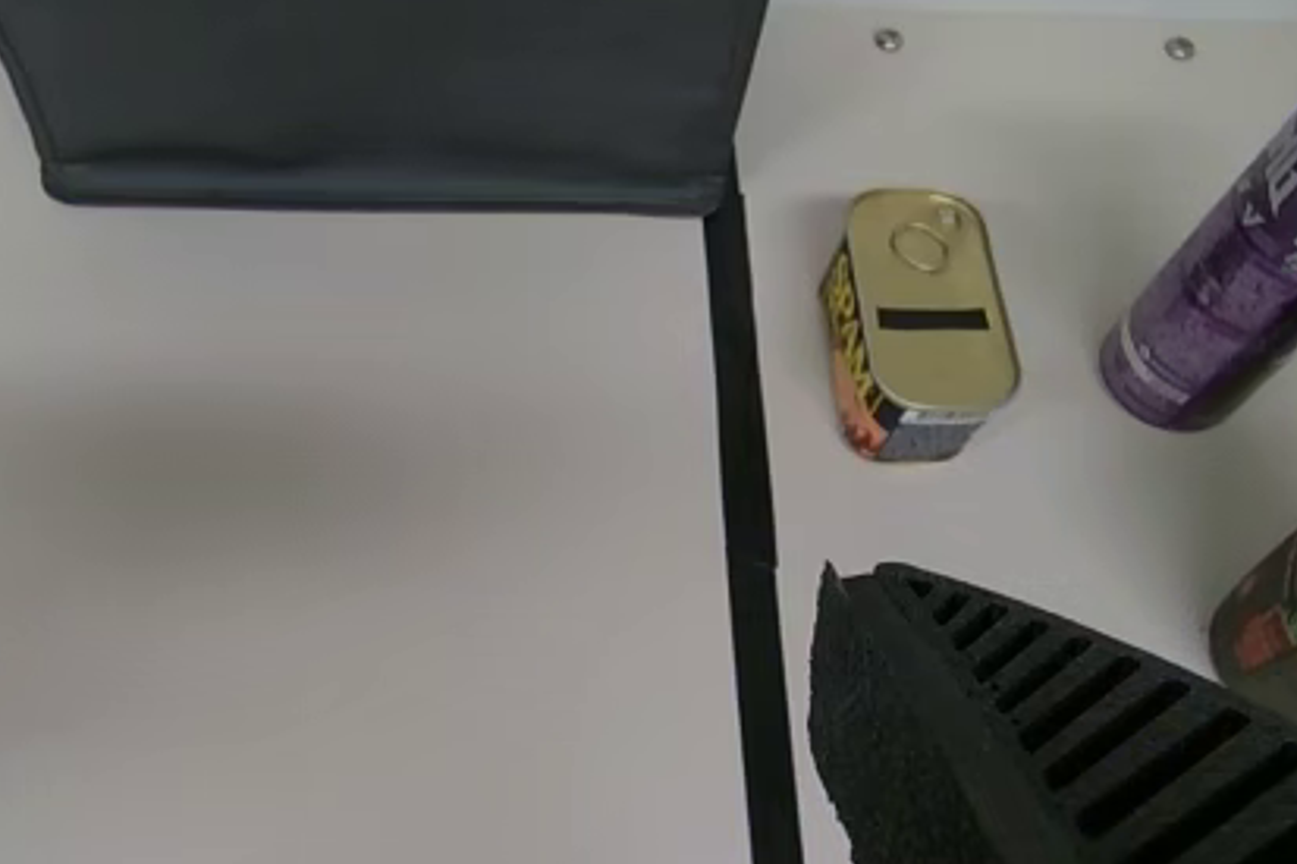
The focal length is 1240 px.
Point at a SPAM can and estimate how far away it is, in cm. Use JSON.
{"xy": [927, 366], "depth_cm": 45.5}
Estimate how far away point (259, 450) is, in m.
0.489
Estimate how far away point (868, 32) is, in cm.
58.9
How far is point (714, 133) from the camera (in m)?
0.507
